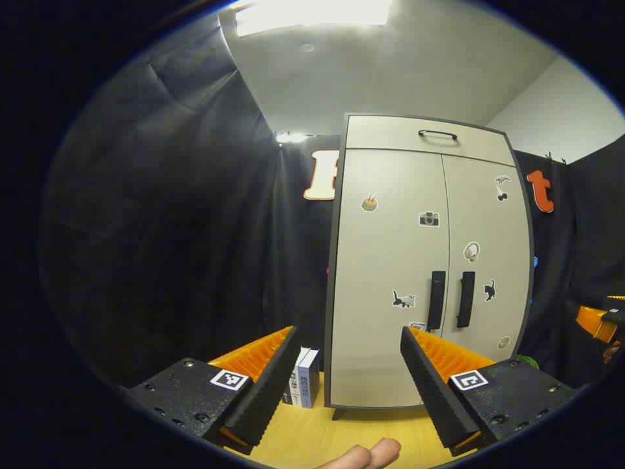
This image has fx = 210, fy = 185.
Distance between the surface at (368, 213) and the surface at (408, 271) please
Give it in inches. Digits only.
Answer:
6.7
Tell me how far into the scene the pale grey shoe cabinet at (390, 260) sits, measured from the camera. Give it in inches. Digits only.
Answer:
16.3
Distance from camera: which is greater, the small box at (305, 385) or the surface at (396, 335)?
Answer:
small box at (305, 385)
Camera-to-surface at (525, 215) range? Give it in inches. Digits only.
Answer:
13.0
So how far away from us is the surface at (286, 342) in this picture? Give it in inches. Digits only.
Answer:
4.6
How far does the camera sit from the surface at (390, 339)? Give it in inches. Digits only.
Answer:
15.0
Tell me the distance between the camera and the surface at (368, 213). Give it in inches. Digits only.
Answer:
17.5
